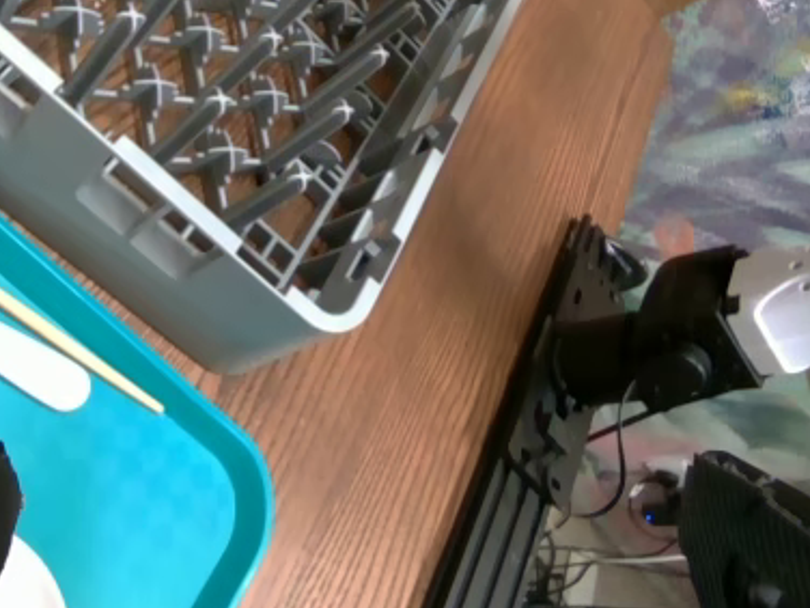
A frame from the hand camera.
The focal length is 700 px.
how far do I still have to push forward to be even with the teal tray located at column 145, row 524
16.8 centimetres
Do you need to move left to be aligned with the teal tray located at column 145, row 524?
yes
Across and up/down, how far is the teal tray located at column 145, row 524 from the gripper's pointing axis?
left: 9.9 centimetres, then down: 20.4 centimetres
